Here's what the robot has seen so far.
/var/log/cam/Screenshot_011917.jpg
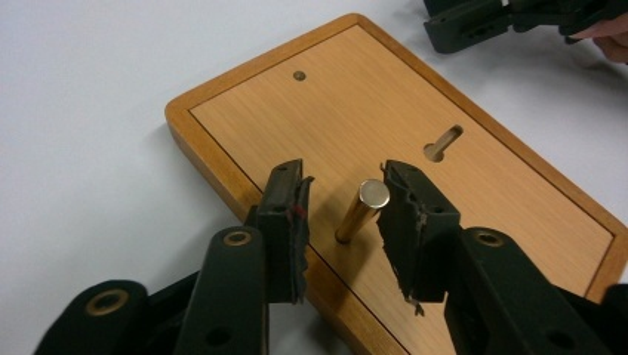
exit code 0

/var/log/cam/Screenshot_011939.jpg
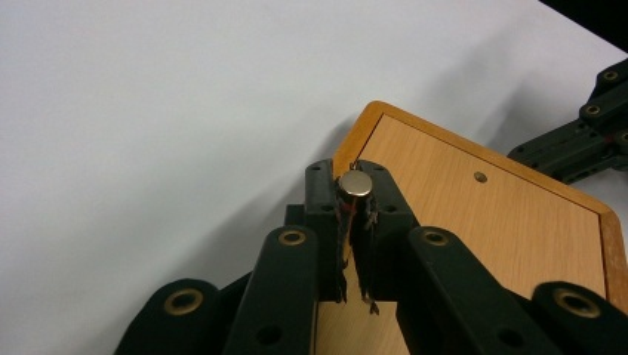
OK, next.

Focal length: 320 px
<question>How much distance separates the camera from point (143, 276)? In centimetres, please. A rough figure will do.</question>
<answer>approximately 11 cm</answer>
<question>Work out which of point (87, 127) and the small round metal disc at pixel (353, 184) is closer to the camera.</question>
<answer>the small round metal disc at pixel (353, 184)</answer>
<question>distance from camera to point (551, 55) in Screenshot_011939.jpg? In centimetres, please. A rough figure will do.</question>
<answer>approximately 27 cm</answer>
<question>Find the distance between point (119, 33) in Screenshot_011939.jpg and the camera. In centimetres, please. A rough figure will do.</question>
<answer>approximately 17 cm</answer>
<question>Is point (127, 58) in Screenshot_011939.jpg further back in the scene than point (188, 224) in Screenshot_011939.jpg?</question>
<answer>yes</answer>
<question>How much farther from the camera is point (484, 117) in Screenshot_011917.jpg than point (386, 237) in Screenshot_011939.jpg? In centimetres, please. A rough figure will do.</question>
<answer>8 cm</answer>
